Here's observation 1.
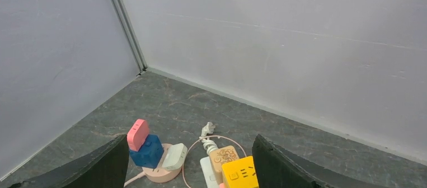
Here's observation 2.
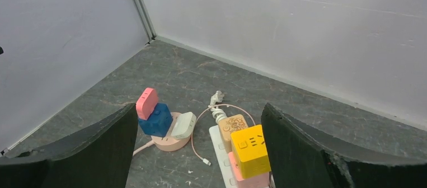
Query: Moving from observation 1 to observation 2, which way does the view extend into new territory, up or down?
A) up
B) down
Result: B
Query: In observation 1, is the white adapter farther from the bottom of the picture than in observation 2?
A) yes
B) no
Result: B
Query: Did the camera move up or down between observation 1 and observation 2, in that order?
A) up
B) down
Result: B
